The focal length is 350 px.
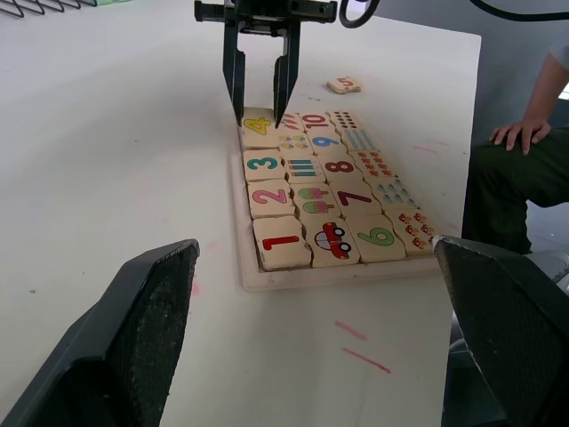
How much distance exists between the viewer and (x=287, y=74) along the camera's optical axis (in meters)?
0.272

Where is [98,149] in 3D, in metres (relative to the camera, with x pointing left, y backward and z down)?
(0.137, -0.255, -0.047)

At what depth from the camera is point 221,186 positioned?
236mm

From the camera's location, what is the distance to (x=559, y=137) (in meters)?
0.896

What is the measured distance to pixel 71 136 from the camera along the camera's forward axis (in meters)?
0.264

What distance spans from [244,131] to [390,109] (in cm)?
16.4

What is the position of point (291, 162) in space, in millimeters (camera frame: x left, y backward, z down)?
(-5, -259, -38)

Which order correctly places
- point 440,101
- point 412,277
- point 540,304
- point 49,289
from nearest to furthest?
point 540,304 < point 49,289 < point 412,277 < point 440,101

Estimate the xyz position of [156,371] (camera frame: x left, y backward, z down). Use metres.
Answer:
(0.026, -0.071, 0.032)

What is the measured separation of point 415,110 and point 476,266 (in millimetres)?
321

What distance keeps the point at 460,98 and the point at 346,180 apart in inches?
9.69

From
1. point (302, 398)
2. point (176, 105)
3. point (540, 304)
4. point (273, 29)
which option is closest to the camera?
point (540, 304)

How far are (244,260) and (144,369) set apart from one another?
0.396 ft

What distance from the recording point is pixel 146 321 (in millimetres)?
67

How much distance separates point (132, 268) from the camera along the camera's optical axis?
7.2 cm

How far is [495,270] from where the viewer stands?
0.242 feet

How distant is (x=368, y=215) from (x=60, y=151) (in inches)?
8.64

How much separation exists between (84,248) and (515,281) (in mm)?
191

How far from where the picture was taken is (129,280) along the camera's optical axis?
0.068 metres

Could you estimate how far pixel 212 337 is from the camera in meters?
0.155

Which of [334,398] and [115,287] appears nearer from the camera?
[115,287]

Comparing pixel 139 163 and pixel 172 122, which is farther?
pixel 172 122

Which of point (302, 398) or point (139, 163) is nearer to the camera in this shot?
point (302, 398)
